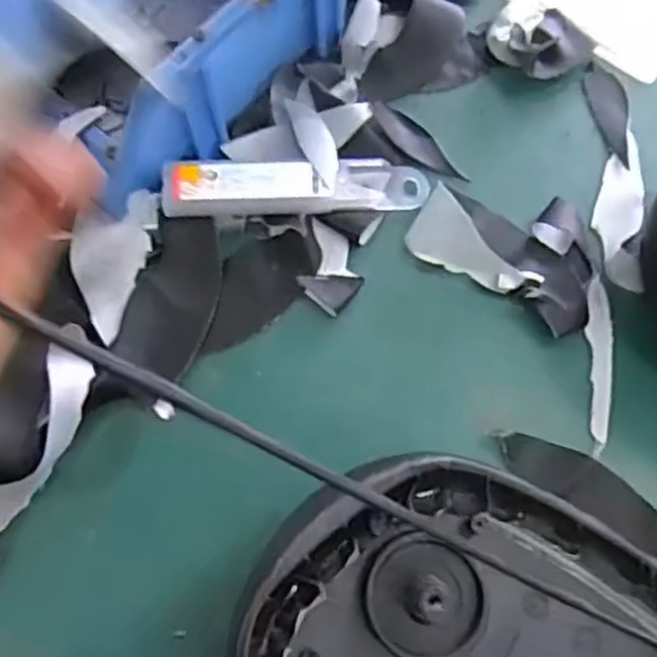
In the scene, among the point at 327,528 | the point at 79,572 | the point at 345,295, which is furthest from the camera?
the point at 345,295

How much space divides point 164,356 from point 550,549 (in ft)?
0.588

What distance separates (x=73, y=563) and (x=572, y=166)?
0.295 metres

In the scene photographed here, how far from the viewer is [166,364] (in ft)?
1.099

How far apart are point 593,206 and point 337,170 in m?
0.125

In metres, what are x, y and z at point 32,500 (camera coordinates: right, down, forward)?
(-0.127, 0.074, 0.318)

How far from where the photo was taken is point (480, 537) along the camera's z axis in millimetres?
269

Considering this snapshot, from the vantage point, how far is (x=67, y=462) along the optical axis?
32.2 centimetres

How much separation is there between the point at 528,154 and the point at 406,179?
0.065 metres

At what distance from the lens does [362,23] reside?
384 millimetres

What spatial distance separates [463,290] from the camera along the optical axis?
0.348 meters

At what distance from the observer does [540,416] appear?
1.068 feet

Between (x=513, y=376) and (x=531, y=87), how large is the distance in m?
0.159

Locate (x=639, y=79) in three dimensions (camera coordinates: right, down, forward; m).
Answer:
(0.162, -0.129, 0.385)

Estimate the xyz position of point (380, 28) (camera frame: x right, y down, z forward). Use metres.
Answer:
(0.027, -0.159, 0.386)

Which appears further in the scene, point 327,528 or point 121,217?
point 121,217

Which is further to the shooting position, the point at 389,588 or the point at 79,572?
the point at 79,572

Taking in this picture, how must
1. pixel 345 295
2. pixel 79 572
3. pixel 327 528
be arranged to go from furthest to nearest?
pixel 345 295 > pixel 79 572 > pixel 327 528

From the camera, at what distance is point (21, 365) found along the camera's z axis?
0.315 meters

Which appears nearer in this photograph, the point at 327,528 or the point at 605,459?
the point at 327,528

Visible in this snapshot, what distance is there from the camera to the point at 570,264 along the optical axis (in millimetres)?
340

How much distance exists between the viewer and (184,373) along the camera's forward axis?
335mm

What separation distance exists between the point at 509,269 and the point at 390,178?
7.4 centimetres
